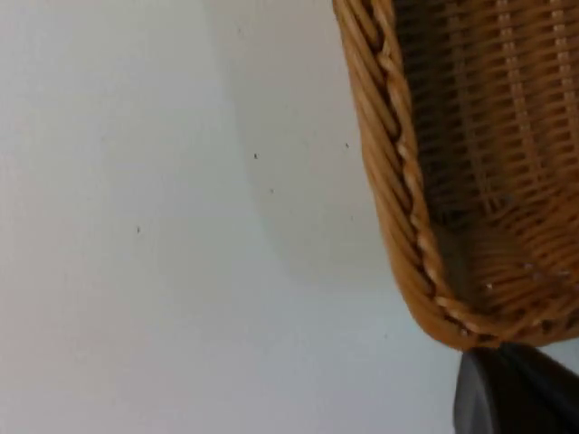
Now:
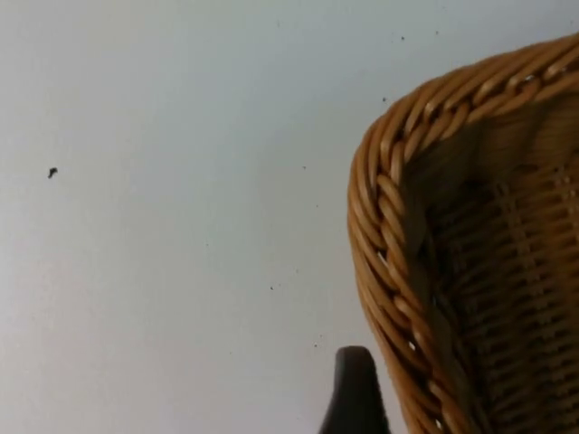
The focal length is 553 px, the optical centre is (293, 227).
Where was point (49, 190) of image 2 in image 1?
out of view
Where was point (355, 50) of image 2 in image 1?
out of view
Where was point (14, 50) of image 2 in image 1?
out of view
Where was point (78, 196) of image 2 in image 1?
out of view
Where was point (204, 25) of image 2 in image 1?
out of view
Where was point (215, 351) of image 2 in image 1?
[139, 34]
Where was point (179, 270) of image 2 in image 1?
out of view
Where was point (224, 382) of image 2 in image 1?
[148, 67]
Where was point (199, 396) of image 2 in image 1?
[121, 80]
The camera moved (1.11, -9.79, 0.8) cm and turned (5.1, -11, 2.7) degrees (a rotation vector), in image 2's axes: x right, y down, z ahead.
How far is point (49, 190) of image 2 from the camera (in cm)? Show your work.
In image 1: out of view, so can't triangulate
Depth ≈ 21.5 cm
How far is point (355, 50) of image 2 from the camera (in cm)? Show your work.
In image 1: out of view, so can't triangulate
Depth ≈ 21.6 cm
